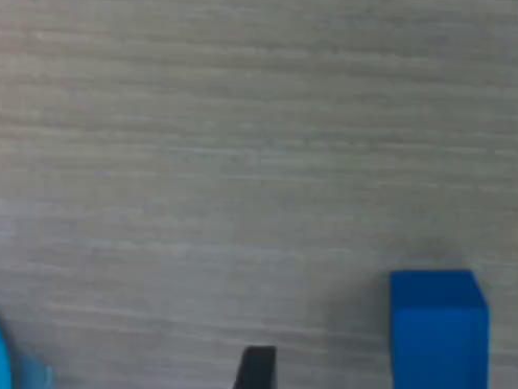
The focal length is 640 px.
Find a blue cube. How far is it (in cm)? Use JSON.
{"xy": [438, 305], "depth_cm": 17.1}
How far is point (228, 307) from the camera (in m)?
0.198
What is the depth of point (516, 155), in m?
0.187
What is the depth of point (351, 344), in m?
0.199
